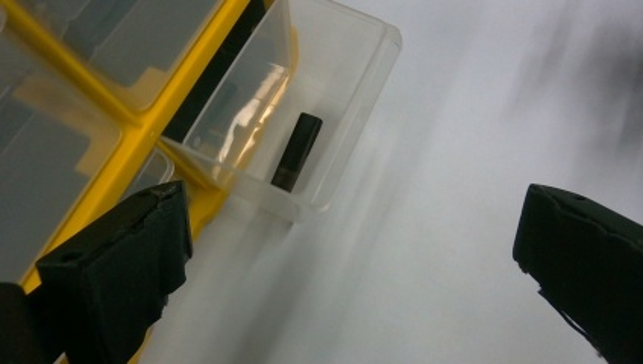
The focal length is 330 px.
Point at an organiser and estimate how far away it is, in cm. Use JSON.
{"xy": [349, 44], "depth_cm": 21.9}
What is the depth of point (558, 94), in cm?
29.5
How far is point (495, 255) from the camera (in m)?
0.251
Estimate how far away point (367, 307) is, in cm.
23.8
